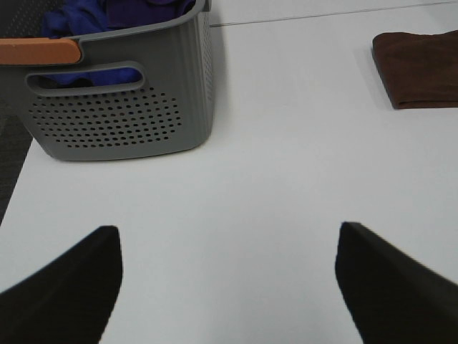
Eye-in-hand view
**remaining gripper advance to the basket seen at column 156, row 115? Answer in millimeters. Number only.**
312

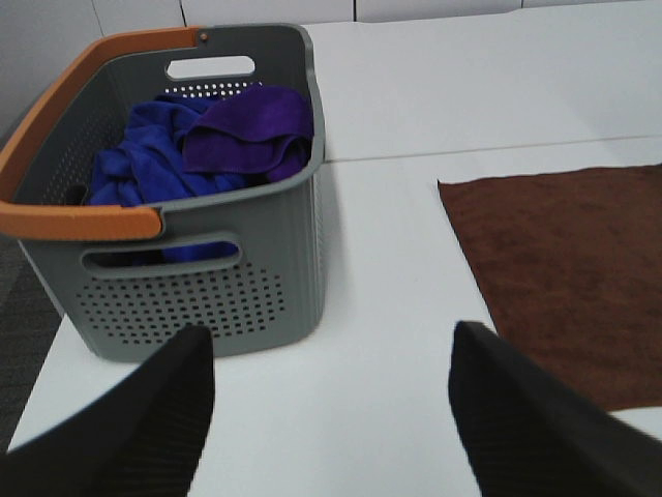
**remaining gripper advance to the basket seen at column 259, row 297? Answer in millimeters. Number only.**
293

